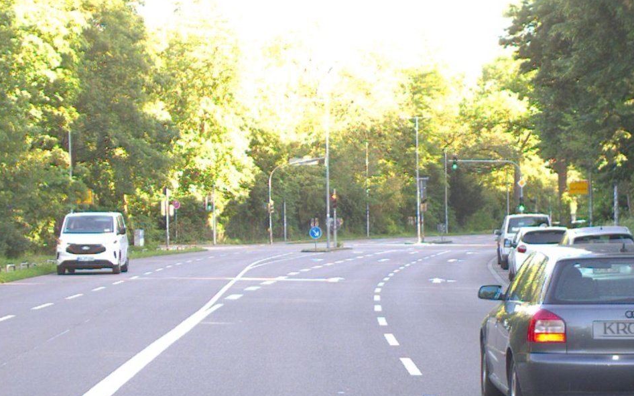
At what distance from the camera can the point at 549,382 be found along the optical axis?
15825 millimetres

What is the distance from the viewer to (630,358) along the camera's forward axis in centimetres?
1573

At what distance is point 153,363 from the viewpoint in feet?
82.9

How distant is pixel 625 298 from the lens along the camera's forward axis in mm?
18040

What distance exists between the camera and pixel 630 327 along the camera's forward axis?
15761 mm

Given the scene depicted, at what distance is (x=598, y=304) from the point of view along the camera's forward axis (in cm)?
1649
